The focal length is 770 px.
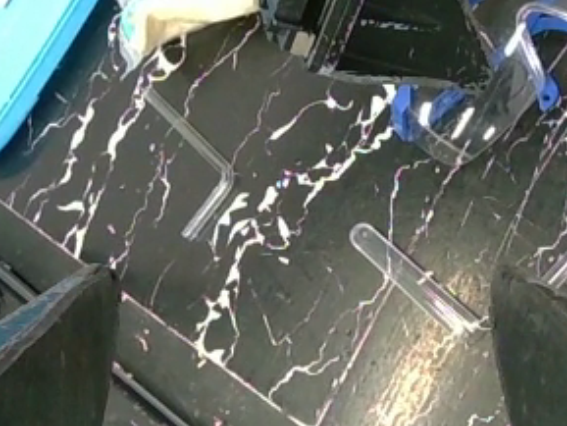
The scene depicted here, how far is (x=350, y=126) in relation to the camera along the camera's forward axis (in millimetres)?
396

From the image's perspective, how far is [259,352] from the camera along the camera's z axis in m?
0.391

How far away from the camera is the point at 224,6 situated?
423mm

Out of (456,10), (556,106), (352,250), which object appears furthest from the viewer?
(352,250)

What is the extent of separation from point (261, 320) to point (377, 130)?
0.372ft

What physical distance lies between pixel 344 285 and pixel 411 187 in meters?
0.058

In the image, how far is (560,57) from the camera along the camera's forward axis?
347mm

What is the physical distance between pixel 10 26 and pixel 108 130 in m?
0.134

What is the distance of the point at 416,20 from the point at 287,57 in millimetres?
151

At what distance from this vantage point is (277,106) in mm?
423

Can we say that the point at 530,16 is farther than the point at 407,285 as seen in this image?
No

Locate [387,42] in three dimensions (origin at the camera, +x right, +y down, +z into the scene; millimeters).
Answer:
(39, -64, 286)

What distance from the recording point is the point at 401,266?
1.187 feet

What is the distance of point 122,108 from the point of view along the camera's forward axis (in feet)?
1.591

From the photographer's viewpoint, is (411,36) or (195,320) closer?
(411,36)

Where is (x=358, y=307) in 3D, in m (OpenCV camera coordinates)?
(0.036, 0.045, 0.369)

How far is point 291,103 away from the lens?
1.374 ft

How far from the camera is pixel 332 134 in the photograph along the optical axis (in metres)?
0.400

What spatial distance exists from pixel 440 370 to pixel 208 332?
129 mm

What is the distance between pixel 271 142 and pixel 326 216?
0.188 feet

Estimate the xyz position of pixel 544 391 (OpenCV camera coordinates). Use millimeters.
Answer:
(39, 27, 115)

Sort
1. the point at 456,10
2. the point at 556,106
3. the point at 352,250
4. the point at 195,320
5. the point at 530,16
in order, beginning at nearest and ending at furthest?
the point at 456,10
the point at 530,16
the point at 556,106
the point at 352,250
the point at 195,320
